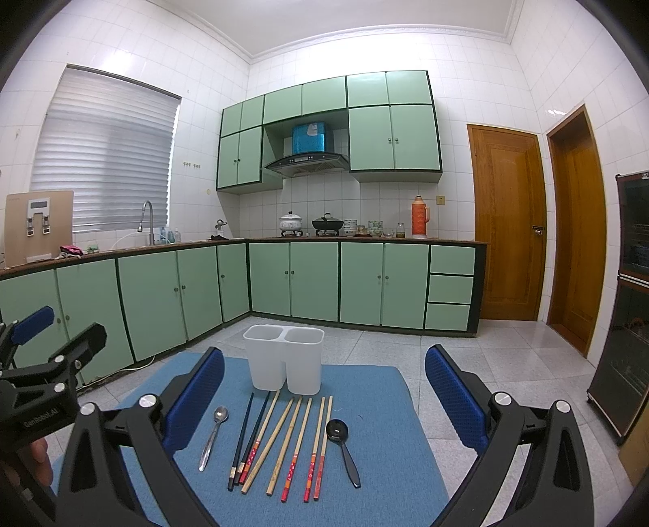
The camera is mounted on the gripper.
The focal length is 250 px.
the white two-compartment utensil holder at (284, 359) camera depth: 0.4 m
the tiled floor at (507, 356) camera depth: 1.4 m
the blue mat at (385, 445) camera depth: 0.3 m
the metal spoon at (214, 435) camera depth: 0.3 m
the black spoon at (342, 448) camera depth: 0.3 m
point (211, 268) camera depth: 1.9 m
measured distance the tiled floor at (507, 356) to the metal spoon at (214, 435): 1.9 m
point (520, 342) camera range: 1.6 m
